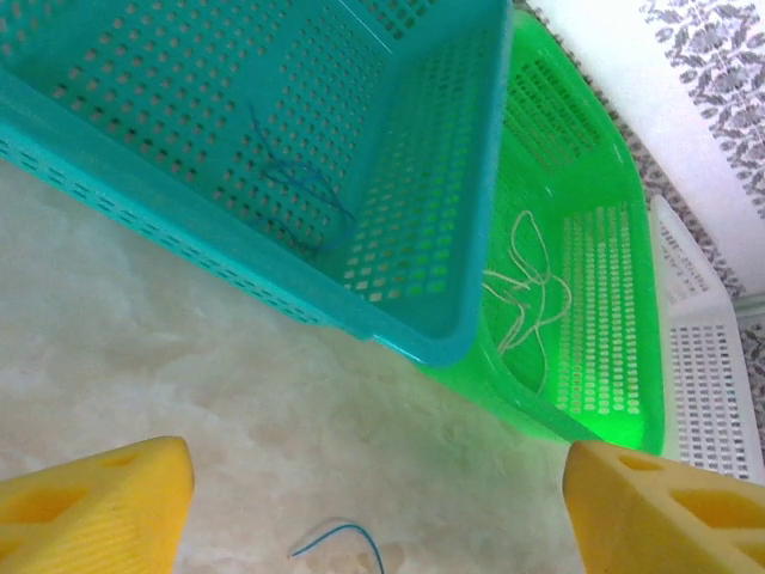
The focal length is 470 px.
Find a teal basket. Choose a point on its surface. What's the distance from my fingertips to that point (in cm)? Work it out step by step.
Where the fingertips would meet: at (378, 462), depth ≈ 9.4 cm
Teal basket: at (304, 146), depth ≈ 33.2 cm
Ahead = object depth − fingertip depth = 33.2 − 9.4 = 23.8 cm
Right of the fingertips ≈ -5.1 cm
Down from the fingertips ≈ -13.6 cm
Distance = √(ahead² + right² + down²) = √(23.8² + (-5.1)² + (-13.6)²) = 27.9 cm
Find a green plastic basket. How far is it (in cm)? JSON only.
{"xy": [567, 168], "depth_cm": 54.7}
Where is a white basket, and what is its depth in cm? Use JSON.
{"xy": [713, 435], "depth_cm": 57.1}
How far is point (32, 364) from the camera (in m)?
0.200
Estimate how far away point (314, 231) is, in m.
0.317
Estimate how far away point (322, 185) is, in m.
0.332
